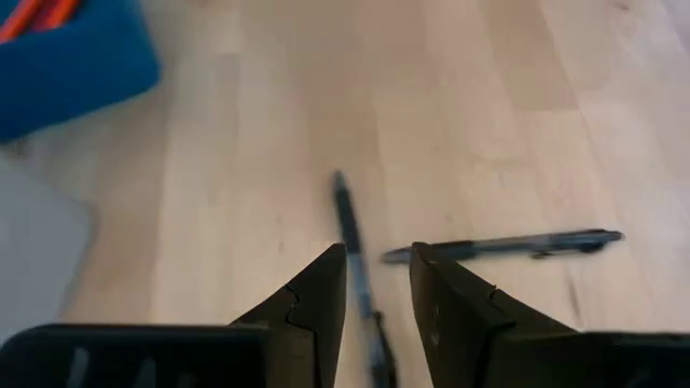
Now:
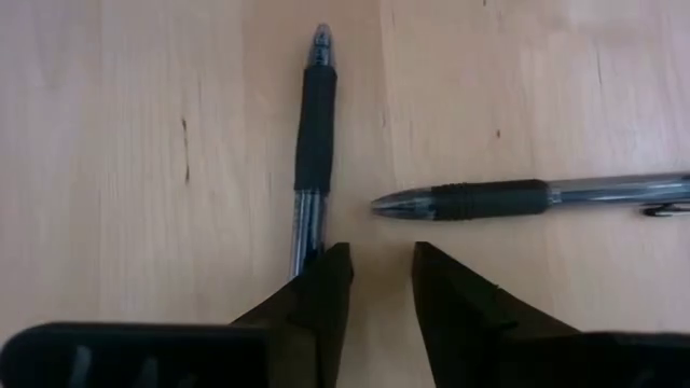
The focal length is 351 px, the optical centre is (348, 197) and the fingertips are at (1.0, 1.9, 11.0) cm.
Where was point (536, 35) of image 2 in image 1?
[468, 166]
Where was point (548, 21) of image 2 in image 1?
[473, 157]
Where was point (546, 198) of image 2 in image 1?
[474, 250]
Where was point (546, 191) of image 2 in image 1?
[472, 246]
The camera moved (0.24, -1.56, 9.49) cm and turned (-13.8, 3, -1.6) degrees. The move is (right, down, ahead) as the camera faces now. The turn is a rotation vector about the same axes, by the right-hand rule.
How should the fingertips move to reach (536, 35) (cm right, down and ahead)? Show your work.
Same point in image 1: (468, 166)
Lens distortion: small
With the camera's turn undone = (468, 166) rotated by (13.8, -3, 1.6) degrees = (455, 82)
Shift in x = 455 − 536 = -81 px
Pixels from centre = 455 − 348 = 107 px
Depth = (focal length × move right − pixels from centre × move ahead) ÷ shift = (351 × 0.24 − 107 × 9.49) ÷ (-81) = (84.24 − 1015.43) ÷ (-81) = -931.19 ÷ (-81) = 11.5 cm
Right of the camera ≈ 6.2 cm
Down from the camera ≈ -5.5 cm
Offset = (right, down, depth) − fingertips = (6.2, -5.5, 11.5) − (1.0, 1.9, 11.0) = (5.2, -7.4, 0.5) cm
Between the fingers? no
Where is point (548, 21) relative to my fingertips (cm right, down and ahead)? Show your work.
Same point in image 1: (473, 157)
Lens distortion: small
With the camera's turn undone = (473, 157) rotated by (13.8, -3, 1.6) degrees = (461, 72)
Shift in x = 461 − 548 = -87 px
Pixels from centre = 461 − 348 = 113 px
Depth = (focal length × move right − pixels from centre × move ahead) ÷ shift = (351 × 0.24 − 113 × 9.49) ÷ (-87) = (84.24 − 1072.37) ÷ (-87) = -988.13 ÷ (-87) = 11.4 cm
Right of the camera = (x − centre x) × depth ÷ focal length = (548 − 348) × 11.4 ÷ 351 = 6.5 cm
Down from the camera = (y − centre y) × depth ÷ focal length = (21 − 197) × 11.4 ÷ 351 = -5.7 cm
Offset = (right, down, depth) − fingertips = (6.5, -5.7, 11.4) − (1.0, 1.9, 11.0) = (5.5, -7.6, 0.4) cm
Between the fingers? no
